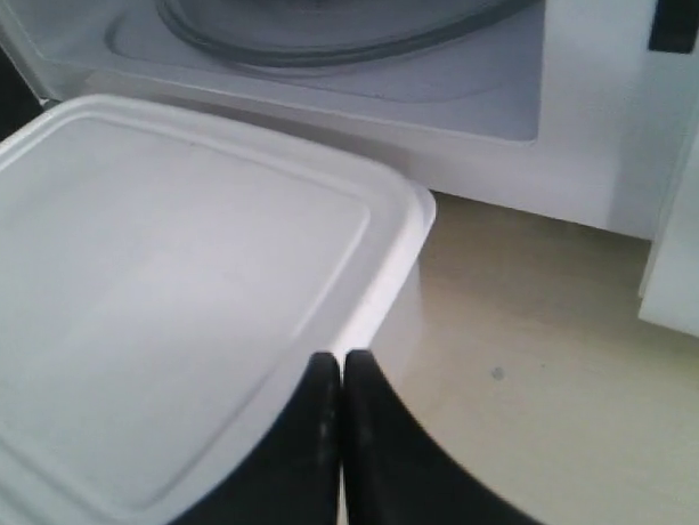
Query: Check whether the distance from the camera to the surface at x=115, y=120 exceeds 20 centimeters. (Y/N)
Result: Y
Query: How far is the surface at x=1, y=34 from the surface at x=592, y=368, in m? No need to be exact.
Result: 0.34 meters
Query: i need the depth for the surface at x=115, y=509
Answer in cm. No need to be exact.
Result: 13 centimeters
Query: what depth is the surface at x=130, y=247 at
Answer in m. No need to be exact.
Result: 0.19 meters
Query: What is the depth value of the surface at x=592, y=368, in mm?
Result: 188 millimeters
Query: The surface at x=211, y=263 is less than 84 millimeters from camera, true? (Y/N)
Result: N
